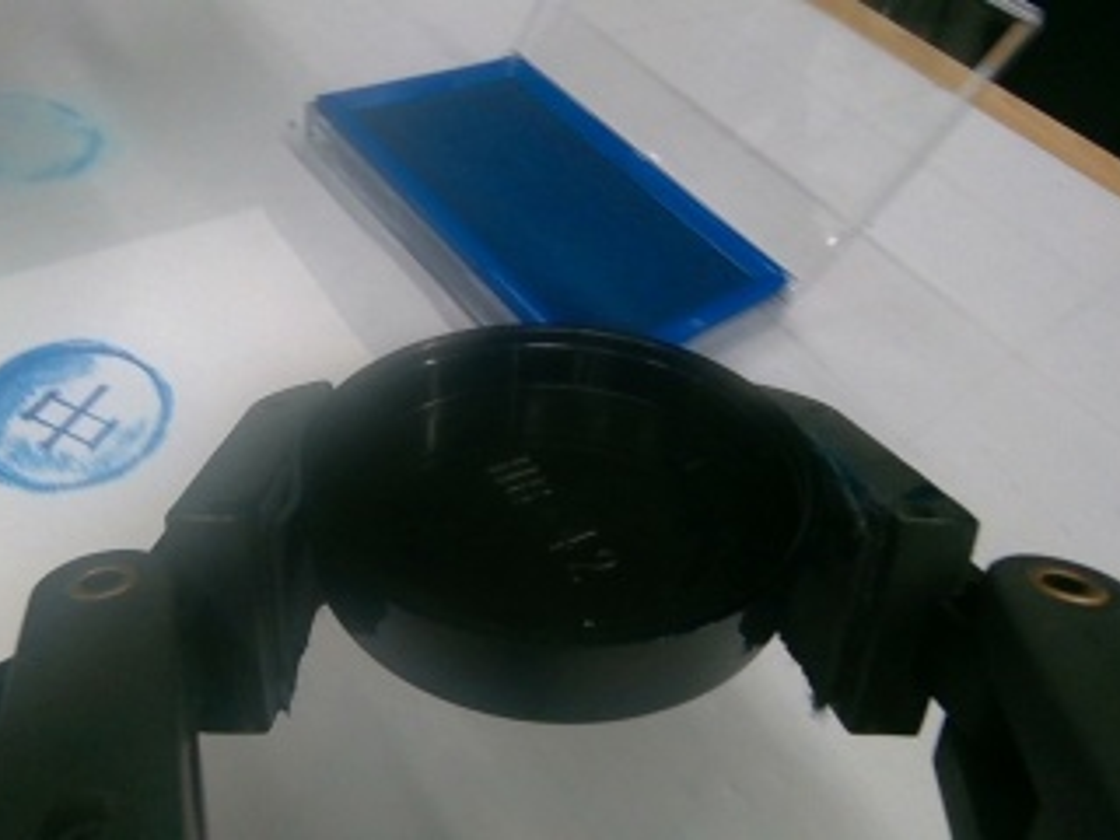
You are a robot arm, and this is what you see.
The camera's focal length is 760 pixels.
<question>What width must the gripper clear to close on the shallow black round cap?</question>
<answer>5.6cm</answer>
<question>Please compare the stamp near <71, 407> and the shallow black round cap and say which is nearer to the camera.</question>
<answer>the shallow black round cap</answer>
